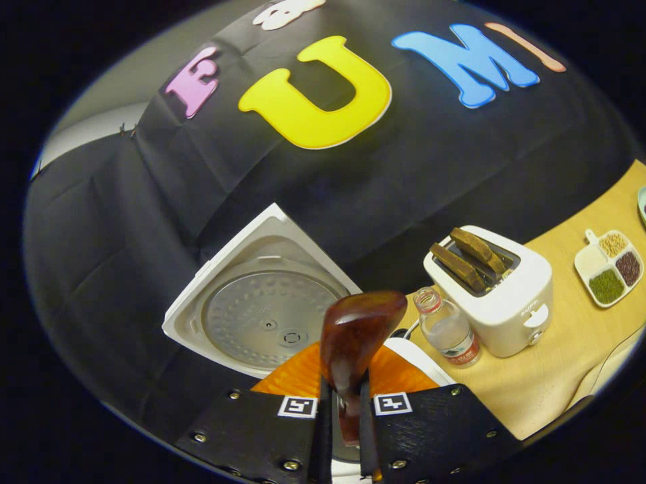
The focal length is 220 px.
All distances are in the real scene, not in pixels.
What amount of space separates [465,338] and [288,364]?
23.4 centimetres

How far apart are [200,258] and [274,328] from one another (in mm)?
492

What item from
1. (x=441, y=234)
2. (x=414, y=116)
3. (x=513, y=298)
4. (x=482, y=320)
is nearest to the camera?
(x=513, y=298)

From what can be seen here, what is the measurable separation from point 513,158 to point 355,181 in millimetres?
392

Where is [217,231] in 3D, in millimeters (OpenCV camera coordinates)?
(-309, -35, 576)

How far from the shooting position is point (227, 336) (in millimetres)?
218

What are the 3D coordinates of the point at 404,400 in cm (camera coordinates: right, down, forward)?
(2.9, 6.9, 5.7)

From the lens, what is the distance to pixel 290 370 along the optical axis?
9.2cm

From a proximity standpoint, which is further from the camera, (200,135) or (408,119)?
(200,135)

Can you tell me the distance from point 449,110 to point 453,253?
1.172 feet

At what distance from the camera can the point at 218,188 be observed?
547 mm

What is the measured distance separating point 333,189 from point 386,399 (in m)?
0.474

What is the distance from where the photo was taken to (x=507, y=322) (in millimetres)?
152

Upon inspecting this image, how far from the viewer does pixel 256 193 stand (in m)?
0.537

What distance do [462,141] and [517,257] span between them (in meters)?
0.314

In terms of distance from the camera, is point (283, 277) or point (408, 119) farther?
point (408, 119)

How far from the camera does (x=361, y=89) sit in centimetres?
35.0

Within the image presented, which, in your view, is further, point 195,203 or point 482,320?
point 195,203

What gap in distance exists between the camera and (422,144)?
38.2 cm

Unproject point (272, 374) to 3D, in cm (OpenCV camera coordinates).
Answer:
(-2.7, 7.5, 8.8)

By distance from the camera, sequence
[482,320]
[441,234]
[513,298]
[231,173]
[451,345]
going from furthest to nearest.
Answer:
[231,173] → [441,234] → [451,345] → [482,320] → [513,298]

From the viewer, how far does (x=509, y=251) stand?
0.210 m

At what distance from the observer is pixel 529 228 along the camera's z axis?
0.361 meters
